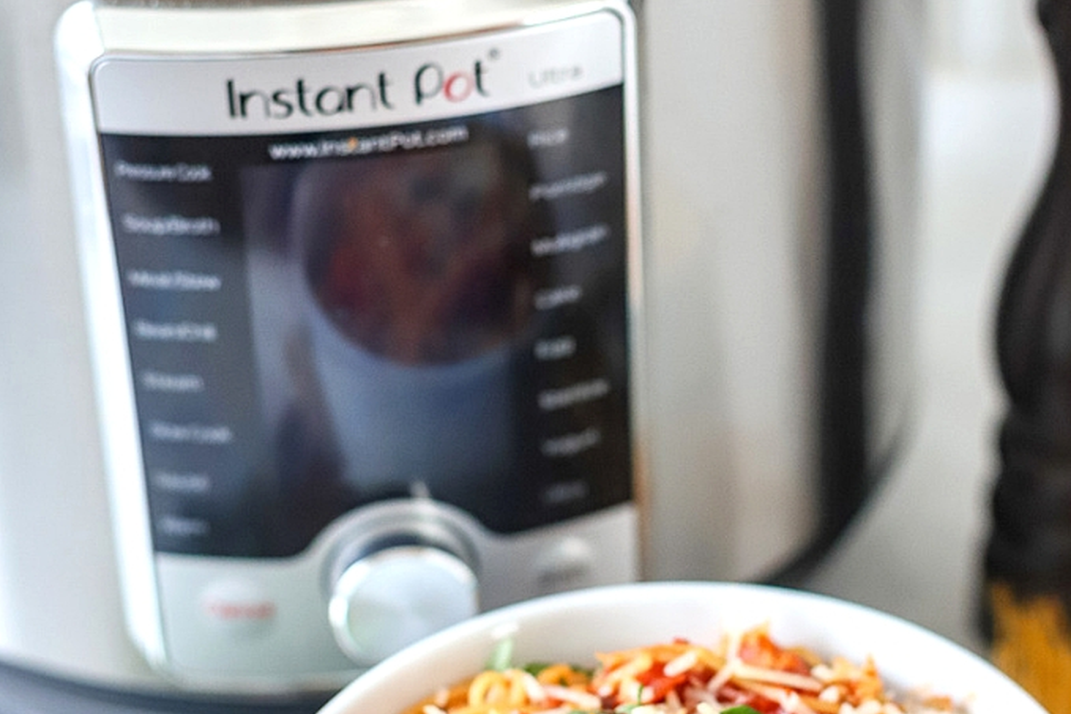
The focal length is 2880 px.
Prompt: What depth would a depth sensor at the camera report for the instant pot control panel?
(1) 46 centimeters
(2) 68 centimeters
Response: 2

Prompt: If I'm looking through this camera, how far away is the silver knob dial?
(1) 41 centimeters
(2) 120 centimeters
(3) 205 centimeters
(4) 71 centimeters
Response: 4

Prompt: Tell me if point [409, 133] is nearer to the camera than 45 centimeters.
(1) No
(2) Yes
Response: 1

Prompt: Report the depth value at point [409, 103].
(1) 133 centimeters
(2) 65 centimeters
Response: 2

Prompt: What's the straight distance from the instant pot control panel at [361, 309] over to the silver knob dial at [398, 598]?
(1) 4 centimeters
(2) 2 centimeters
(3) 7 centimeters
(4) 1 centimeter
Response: 3

